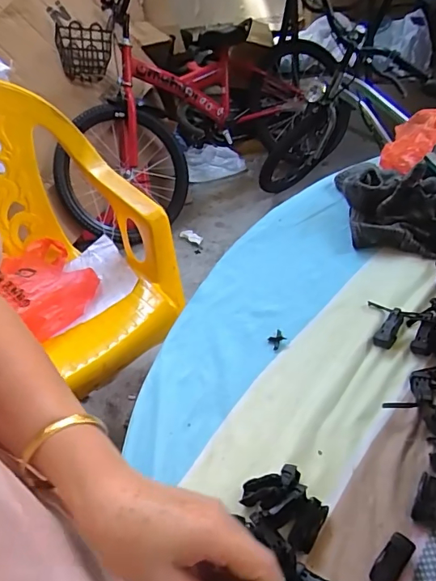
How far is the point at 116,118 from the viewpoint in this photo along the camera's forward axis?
179.4 centimetres

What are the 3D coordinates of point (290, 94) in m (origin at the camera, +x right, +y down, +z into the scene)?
(0.326, -0.873, 2.089)

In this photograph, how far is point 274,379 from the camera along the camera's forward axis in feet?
1.70

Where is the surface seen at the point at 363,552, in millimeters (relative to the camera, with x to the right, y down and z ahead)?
(130, 234, 401)

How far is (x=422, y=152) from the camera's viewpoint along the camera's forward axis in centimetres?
66.6

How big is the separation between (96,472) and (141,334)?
2.757 ft

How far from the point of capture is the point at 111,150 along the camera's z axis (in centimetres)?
183.2

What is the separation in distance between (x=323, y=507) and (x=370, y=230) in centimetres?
36.4

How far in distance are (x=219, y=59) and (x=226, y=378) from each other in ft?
6.33

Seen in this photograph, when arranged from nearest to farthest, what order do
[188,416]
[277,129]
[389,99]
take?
[188,416] → [389,99] → [277,129]

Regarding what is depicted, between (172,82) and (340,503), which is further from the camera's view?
(172,82)

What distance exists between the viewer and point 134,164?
72.85 inches

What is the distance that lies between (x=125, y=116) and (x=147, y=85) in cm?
20.1

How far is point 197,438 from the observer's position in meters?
0.48

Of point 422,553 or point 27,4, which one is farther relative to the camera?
point 27,4

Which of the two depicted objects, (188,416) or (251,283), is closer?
(188,416)

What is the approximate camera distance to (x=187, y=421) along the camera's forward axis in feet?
1.62

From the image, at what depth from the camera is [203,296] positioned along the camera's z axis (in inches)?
23.54

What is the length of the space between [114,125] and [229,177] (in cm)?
59.1

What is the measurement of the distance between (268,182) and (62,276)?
1.11m

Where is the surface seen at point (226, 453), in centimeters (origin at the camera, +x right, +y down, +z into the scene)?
(0.9, 16.5, 46.2)

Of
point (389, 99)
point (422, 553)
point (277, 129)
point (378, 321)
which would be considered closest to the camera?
point (422, 553)

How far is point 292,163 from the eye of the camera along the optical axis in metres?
2.04
